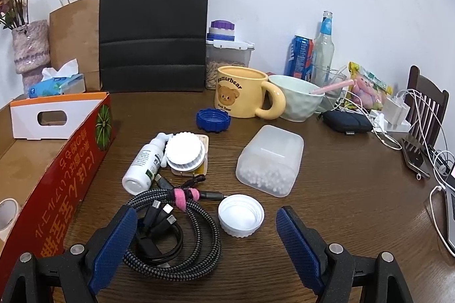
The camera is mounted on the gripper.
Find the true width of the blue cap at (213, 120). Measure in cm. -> 5.2 centimetres.
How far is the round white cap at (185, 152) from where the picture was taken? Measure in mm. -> 197 millimetres.
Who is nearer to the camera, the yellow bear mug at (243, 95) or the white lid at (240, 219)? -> The white lid.
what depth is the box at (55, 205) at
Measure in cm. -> 12.7 centimetres.
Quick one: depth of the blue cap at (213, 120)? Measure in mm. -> 311 millimetres.
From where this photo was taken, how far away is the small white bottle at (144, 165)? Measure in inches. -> 7.8 inches.
